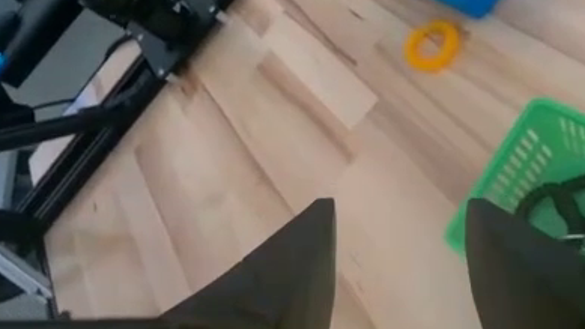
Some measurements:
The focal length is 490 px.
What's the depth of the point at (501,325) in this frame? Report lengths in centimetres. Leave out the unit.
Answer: 8.4
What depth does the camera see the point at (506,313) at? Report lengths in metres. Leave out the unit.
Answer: 0.081
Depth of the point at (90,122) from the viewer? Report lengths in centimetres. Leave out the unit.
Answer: 69.0
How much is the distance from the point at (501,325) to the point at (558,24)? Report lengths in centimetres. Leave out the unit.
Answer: 35.4
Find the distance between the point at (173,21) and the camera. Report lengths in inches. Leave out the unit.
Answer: 25.6
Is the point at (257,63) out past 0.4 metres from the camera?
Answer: Yes.
